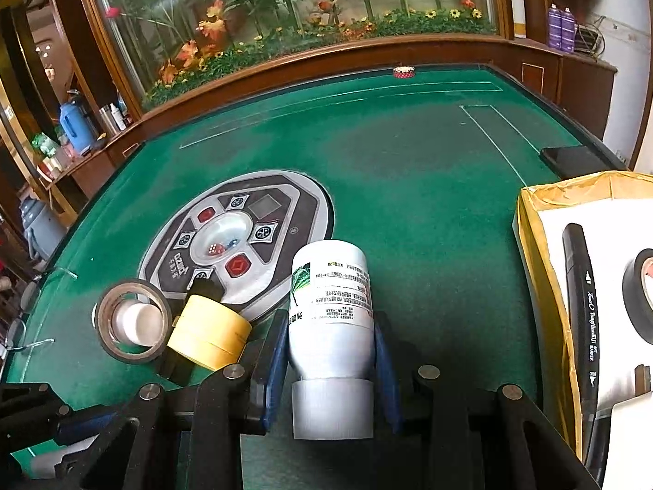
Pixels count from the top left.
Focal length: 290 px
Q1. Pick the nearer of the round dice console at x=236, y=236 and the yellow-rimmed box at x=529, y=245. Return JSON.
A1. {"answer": "yellow-rimmed box"}

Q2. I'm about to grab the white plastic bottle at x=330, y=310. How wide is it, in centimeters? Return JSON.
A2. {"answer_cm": 3.2}

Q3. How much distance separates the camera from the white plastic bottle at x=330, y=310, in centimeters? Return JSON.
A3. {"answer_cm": 9.7}

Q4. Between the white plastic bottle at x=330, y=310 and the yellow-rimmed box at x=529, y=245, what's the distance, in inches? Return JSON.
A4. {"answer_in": 4.3}

